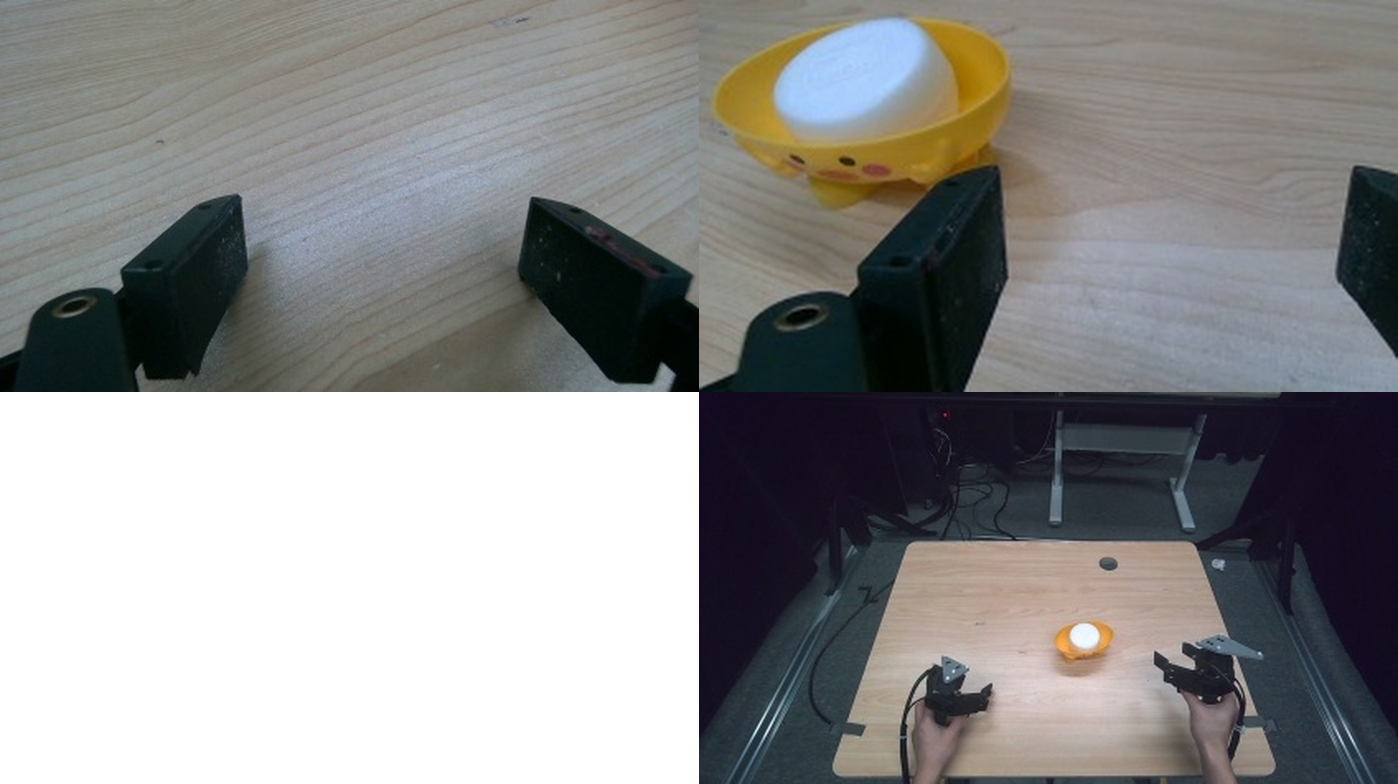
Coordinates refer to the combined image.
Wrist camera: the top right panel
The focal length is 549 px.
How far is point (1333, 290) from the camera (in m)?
0.194
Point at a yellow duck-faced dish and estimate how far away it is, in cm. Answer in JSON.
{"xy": [904, 156], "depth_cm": 19.7}
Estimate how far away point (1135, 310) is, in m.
0.199
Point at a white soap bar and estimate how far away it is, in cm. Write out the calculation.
Location: (866, 76)
Edges: (777, 108), (946, 57)
Span in the image = √((946 − 777)² + (108 − 57)²) = 177 px
True span ≈ 6.3 cm
Depth = focal length × true span ÷ span in the image = 549 × 6.3 ÷ 177 = 19.5 cm
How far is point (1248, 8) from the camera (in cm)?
30.4
